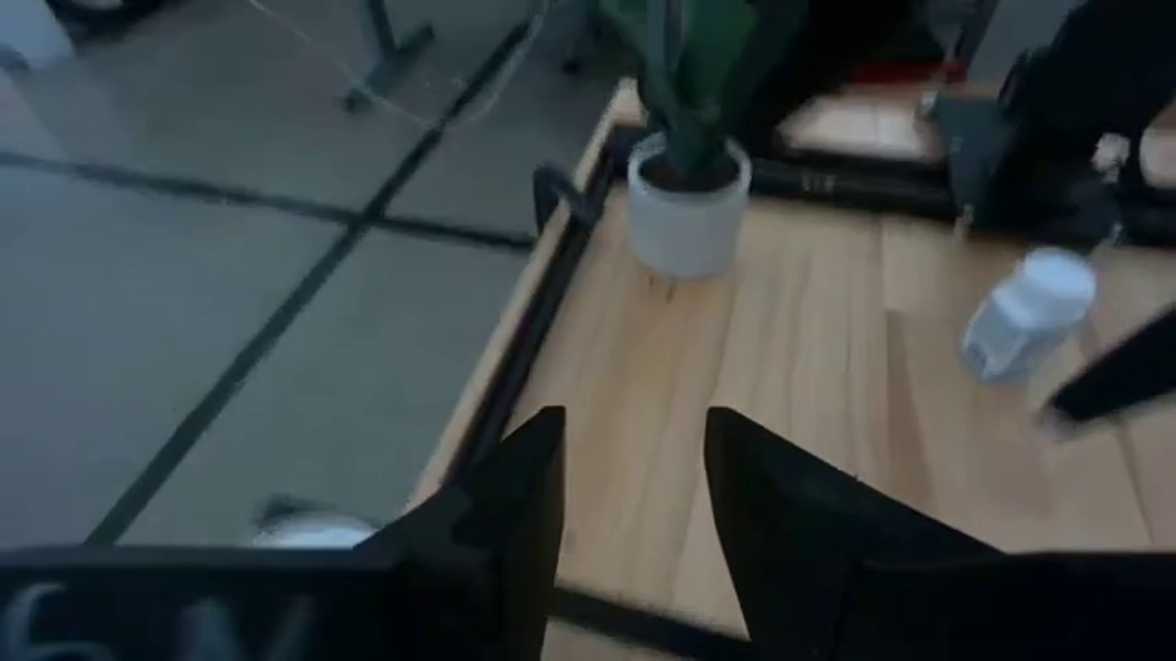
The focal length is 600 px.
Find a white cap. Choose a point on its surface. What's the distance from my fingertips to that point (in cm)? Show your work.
Where the fingertips would meet: pixel (646, 440), depth ≈ 11.0 cm
White cap: pixel (1055, 285), depth ≈ 35.9 cm
Ahead = object depth − fingertip depth = 35.9 − 11.0 = 24.9 cm
Right of the fingertips ≈ 27.3 cm
Down from the fingertips ≈ -5.0 cm
Total distance = √(ahead² + right² + down²) = √(24.9² + 27.3² + (-5.0)²) = 37.3 cm
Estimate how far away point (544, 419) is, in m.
0.099
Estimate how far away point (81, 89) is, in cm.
260.9
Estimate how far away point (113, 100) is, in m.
2.533
